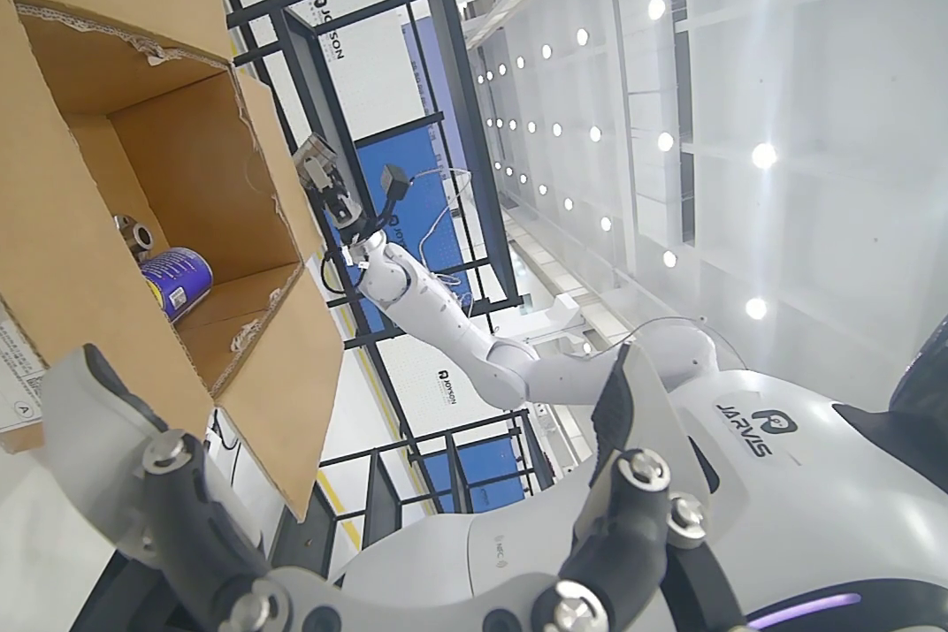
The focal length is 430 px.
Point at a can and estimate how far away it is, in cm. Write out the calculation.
Position in the image: (177, 275)
Opposite edges: (164, 252), (196, 304)
Apparent size = sqrt((196 - 164)^2 + (304 - 252)^2) = 61 px
Real size ≈ 6.2 cm
Distance = focal length * real size / apparent size = 430 * 6.2 / 61 = 43.7 cm
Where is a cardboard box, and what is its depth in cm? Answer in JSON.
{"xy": [95, 123], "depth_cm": 43.5}
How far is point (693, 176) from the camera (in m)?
4.948
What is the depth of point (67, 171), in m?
0.183
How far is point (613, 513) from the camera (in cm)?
7.5
